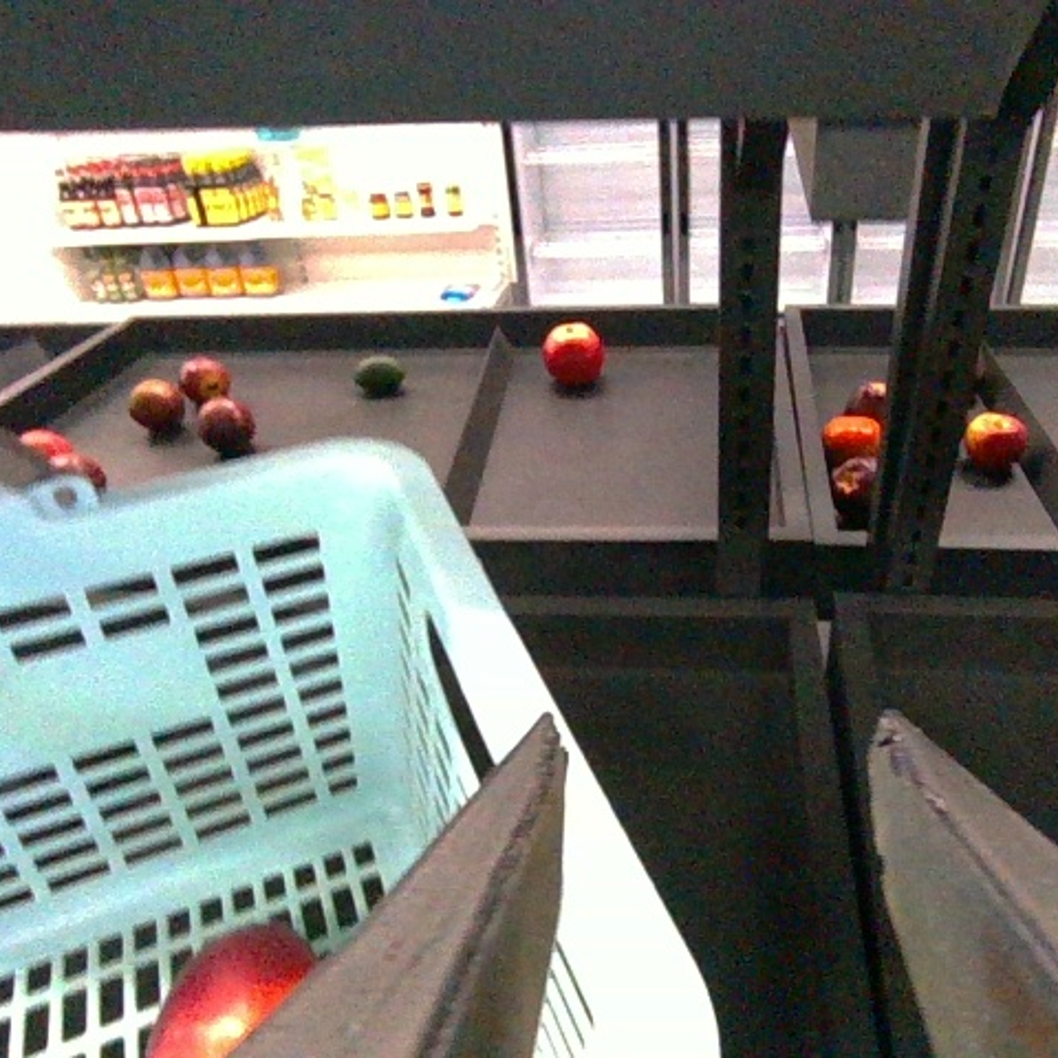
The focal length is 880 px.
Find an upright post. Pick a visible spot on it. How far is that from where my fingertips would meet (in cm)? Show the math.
Where the fingertips would meet: pixel (699, 736), depth: about 10.0 cm
Upright post: pixel (752, 329), depth: about 69.6 cm
Forward = object depth - fingertip depth = 69.6 - 10.0 = 59.6 cm
Right of the fingertips: about 8.9 cm
Down from the fingertips: about -18.9 cm
Distance = sqrt(forward^2 + right^2 + down^2) = sqrt(59.6^2 + 8.9^2 + (-18.9)^2) = 63.2 cm
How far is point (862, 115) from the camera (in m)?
0.227
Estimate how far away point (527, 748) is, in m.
0.090
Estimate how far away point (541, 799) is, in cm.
8.5
